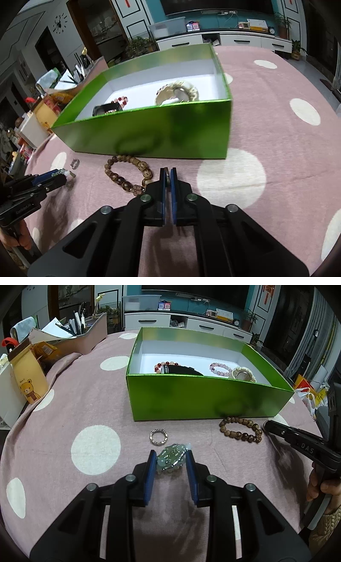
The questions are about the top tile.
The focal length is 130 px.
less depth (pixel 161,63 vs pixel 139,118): pixel 139,118
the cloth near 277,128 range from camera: 12.8 cm
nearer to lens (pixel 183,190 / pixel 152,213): pixel 152,213
